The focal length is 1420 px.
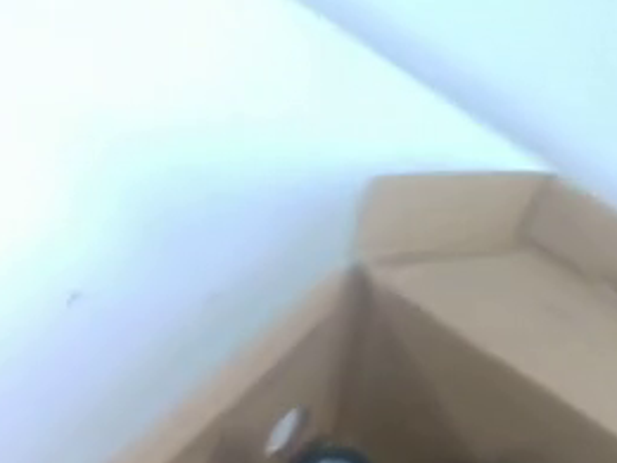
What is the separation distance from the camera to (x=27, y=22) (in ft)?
3.26

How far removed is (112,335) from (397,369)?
0.20 m

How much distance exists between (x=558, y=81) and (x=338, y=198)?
160 millimetres

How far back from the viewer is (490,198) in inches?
31.62

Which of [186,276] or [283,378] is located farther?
[186,276]

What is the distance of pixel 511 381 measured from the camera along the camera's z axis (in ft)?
2.07

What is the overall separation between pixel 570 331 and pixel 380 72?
1.118ft

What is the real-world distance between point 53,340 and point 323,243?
0.17 meters

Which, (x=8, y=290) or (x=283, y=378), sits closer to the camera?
(x=283, y=378)

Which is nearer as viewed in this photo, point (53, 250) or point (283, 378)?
point (283, 378)

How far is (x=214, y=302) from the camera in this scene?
32.60 inches

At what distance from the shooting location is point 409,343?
25.97 inches

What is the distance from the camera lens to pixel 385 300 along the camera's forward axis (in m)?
0.66

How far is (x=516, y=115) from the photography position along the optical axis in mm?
880

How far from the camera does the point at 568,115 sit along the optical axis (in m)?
0.84

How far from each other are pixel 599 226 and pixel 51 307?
0.31 metres

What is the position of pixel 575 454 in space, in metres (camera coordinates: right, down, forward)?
(0.118, 0.099, 0.625)

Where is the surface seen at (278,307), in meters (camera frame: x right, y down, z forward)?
(-0.017, 0.044, 0.828)

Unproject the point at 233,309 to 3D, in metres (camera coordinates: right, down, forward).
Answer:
(-0.043, 0.045, 0.825)

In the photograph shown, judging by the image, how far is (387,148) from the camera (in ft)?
3.09

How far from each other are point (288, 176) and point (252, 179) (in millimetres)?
23
